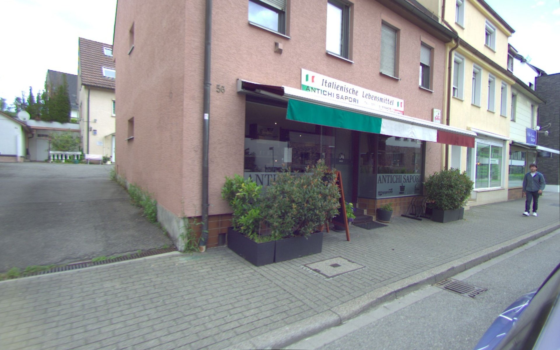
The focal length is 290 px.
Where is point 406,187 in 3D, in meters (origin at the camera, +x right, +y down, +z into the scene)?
(3.91, 0.44, 8.72)

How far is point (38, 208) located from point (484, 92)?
15.2m

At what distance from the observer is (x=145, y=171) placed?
21.7 feet

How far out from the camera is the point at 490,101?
13.0m

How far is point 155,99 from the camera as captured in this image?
5998 mm

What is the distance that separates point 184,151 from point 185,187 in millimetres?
550

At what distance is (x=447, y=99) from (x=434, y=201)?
3689 mm

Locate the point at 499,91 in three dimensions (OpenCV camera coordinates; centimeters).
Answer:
(997, -345, 1295)

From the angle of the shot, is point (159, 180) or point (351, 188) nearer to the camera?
point (159, 180)

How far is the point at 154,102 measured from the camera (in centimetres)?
601

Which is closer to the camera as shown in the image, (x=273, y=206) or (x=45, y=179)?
(x=273, y=206)

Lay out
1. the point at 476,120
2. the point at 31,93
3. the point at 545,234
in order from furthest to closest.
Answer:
1. the point at 31,93
2. the point at 476,120
3. the point at 545,234

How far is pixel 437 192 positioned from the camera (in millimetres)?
7987

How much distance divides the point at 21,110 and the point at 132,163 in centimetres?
2842

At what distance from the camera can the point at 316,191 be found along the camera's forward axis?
4.69 meters

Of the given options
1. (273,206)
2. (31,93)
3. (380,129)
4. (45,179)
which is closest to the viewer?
(273,206)

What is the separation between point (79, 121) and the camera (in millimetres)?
27365

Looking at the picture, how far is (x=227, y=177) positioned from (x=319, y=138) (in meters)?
3.16

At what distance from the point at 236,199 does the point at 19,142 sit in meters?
24.1

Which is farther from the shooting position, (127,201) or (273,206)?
(127,201)

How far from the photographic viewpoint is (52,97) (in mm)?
27872

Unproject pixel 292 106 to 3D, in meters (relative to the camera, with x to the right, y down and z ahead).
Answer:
(0.24, -0.89, 4.13)

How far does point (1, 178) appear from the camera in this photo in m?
9.52
